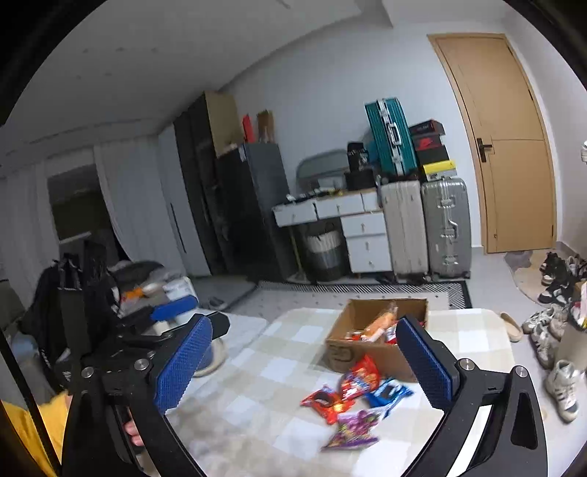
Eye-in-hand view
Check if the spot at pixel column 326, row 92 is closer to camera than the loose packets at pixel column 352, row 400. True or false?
false

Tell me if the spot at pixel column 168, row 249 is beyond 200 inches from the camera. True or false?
false

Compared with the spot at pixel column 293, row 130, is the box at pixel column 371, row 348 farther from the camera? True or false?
false

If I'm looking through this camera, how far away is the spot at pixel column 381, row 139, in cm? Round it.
166 centimeters

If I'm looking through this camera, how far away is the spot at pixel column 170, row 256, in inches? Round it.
129 inches

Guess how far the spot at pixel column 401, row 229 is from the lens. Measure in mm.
1794 millimeters

